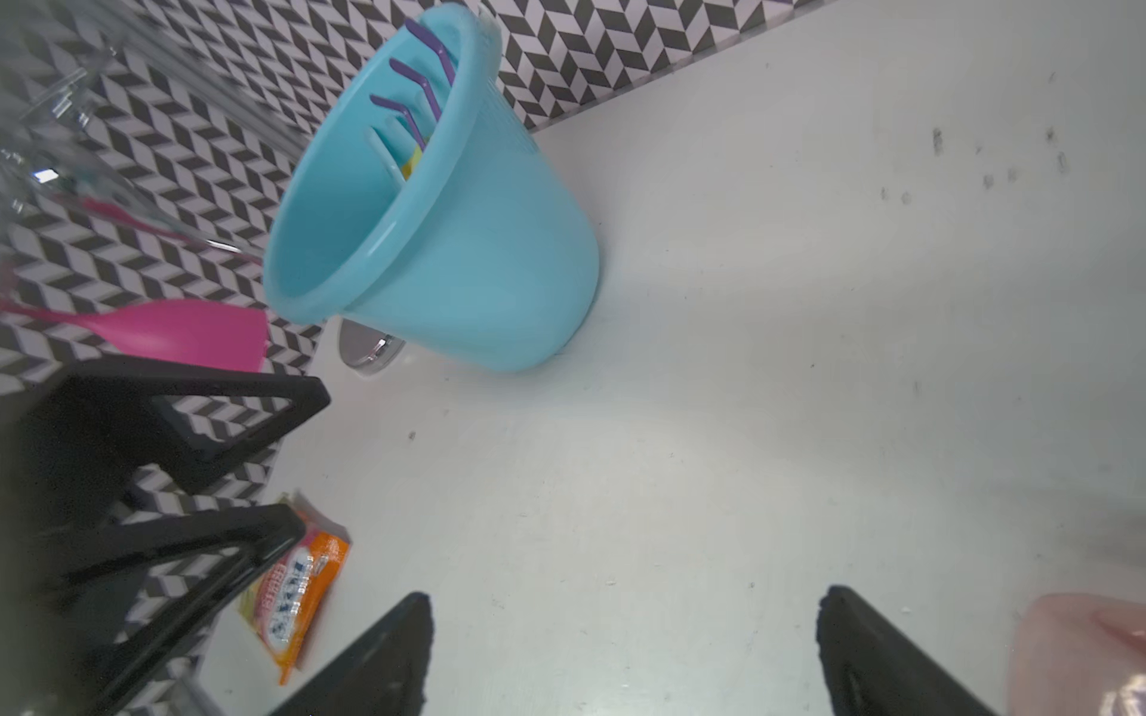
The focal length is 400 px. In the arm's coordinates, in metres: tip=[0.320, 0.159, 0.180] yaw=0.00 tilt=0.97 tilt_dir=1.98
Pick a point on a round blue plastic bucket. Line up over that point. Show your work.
Round blue plastic bucket: at (455, 257)
Going straight down, the gripper lands at: (761, 576)
Offset right in the picture ≈ -0.122 m
Offset up in the picture ≈ 0.160 m
Picture right, in the arm's axes = (cos(yaw), sin(yaw)) = (cos(0.00), sin(0.00)) = (1.000, 0.000)
Picture up, in the arm's axes = (-sin(yaw), cos(yaw)) = (0.000, 1.000)
Move = offset right * picture right + offset up * picture up = -0.122 * (1.000, 0.000) + 0.160 * (0.000, 1.000) = (-0.122, 0.160) m
Target = tip + move = (0.320, 0.159) + (-0.122, 0.160) = (0.198, 0.319) m
Length of the move = sqrt((-0.122)^2 + 0.160^2) = 0.201 m
Lined up before moving (within 0.02 m)? 0.201 >= 0.02, so no
